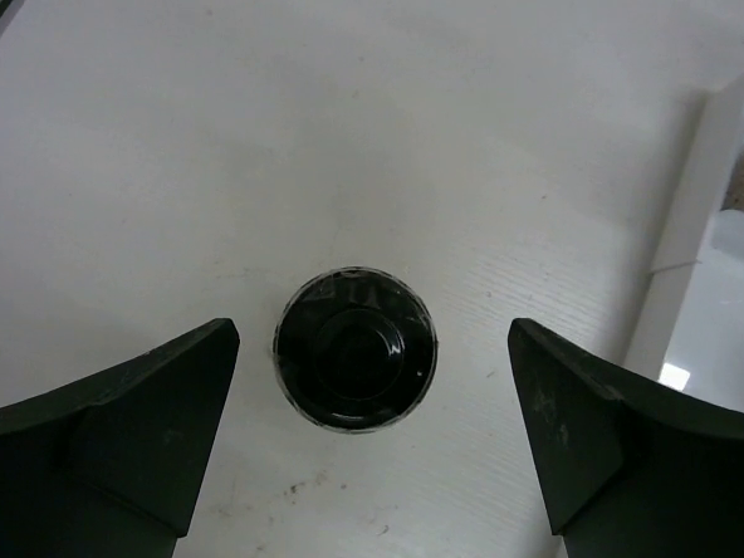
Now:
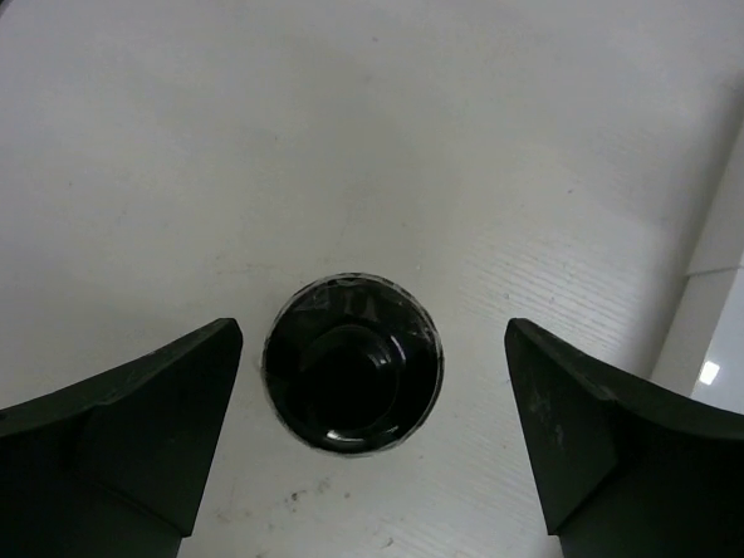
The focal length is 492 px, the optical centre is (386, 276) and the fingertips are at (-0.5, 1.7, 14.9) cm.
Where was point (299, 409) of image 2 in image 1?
[309, 390]
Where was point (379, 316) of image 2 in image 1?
[381, 304]
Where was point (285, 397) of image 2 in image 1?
[296, 380]
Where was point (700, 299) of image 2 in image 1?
[663, 294]
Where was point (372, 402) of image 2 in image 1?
[376, 381]
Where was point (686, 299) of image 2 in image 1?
[651, 294]
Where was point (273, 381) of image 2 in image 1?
[285, 364]
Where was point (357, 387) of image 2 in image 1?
[362, 367]
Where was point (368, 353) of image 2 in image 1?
[377, 330]
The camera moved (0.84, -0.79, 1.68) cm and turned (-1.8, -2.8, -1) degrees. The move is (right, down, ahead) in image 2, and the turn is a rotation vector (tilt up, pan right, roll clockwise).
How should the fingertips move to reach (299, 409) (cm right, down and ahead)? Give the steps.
Same point in image 1: (309, 390)
Lens distortion: small
With the camera's turn undone = (309, 390) rotated by (1.8, 2.8, 1) degrees = (332, 372)
Parallax in y = 372 - 409 = -37 px
Pixels from centre = 372 - 276 = 96 px
Depth = (focal length · move down - pixels from centre · move ahead) / parallax = (492 · (-0.79) - 96 · 1.68) / (-37) = (-388.68 - 161.28) / (-37) = -549.96 / (-37) = 14.9 cm
Right of the camera = (x - centre x) · depth / focal length = (299 - 386) · 14.9 / 492 = -2.6 cm
Down from the camera = (y - centre y) · depth / focal length = (409 - 276) · 14.9 / 492 = 4.0 cm
From the fingertips = (right, down, depth) - fingertips = (-2.6, 4.0, 14.9) - (-0.5, 1.7, 14.9) = (-2.1, 2.3, 0.0) cm
Between the fingers? maybe
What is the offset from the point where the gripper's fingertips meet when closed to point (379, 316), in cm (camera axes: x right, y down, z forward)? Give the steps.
Same point in image 1: (381, 304)
Lens distortion: small
With the camera's turn undone = (381, 304) rotated by (1.8, 2.8, 1) degrees = (405, 289)
Parallax in y = 289 - 316 = -27 px
Pixels from centre = 289 - 276 = 13 px
Depth = (focal length · move down - pixels from centre · move ahead) / parallax = (492 · (-0.79) - 13 · 1.68) / (-27) = (-388.68 - 21.84) / (-27) = -410.52 / (-27) = 15.2 cm
Right of the camera = (x - centre x) · depth / focal length = (379 - 386) · 15.2 / 492 = -0.2 cm
Down from the camera = (y - centre y) · depth / focal length = (316 - 276) · 15.2 / 492 = 1.2 cm
From the fingertips = (right, down, depth) - fingertips = (-0.2, 1.2, 15.2) - (-0.5, 1.7, 14.9) = (0.3, -0.5, 0.3) cm
Between the fingers? yes
